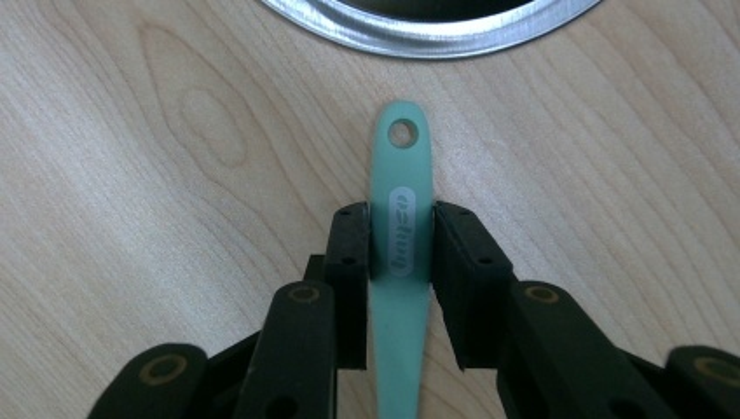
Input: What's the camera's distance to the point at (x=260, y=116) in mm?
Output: 104
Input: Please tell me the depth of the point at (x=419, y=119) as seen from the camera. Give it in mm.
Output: 101
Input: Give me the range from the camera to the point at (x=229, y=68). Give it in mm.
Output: 102
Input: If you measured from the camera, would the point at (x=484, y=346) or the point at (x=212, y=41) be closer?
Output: point at (x=484, y=346)
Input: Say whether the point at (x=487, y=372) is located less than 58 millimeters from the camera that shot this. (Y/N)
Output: N
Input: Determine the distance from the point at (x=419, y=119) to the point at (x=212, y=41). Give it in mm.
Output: 59
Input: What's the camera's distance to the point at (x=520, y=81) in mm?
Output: 104
